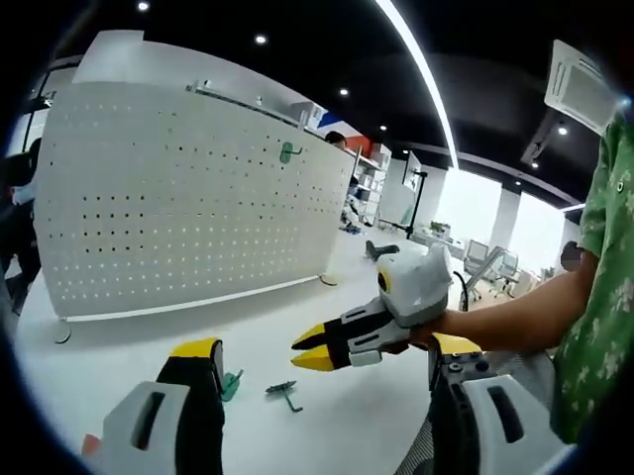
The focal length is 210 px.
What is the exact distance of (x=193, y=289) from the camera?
13.12 inches

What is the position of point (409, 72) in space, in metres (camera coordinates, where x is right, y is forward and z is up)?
(1.195, 1.973, 2.325)

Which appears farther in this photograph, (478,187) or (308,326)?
(478,187)

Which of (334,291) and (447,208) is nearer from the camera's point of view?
(334,291)

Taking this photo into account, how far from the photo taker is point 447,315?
20.2 centimetres

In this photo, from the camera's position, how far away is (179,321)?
287 millimetres

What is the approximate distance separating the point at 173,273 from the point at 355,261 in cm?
70.2

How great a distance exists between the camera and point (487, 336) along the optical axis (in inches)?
6.86

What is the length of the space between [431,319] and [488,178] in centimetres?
606.6

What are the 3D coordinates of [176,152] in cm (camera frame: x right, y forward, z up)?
(-21.6, 23.5, 13.3)

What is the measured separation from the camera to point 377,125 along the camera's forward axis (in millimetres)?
4050

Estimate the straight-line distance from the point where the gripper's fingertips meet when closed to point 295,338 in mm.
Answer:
261

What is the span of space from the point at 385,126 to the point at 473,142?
203.0cm

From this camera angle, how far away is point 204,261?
33.7cm

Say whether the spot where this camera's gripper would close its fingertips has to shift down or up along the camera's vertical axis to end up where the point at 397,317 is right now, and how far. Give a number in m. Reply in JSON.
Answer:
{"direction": "down", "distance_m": 0.028}

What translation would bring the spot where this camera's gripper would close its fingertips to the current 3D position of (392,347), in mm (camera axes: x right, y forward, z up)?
(77, 68, -61)

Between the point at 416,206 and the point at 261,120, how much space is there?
81.84 inches

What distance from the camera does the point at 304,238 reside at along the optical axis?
1.731 feet

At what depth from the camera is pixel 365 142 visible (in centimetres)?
469.3

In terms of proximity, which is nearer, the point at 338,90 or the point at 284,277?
the point at 284,277

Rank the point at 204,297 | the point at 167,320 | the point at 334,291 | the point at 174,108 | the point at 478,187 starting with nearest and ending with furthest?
the point at 174,108
the point at 167,320
the point at 204,297
the point at 334,291
the point at 478,187

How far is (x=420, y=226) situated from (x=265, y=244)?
11.688ft

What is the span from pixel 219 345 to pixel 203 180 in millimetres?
281

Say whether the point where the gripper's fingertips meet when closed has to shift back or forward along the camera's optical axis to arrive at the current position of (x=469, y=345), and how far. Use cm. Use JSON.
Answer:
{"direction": "back", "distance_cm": 4.5}

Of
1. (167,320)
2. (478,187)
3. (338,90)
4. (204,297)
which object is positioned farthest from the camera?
(478,187)

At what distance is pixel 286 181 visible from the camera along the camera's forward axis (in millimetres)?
419

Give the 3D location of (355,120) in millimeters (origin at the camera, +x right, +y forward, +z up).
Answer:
(707, 3938, 2636)
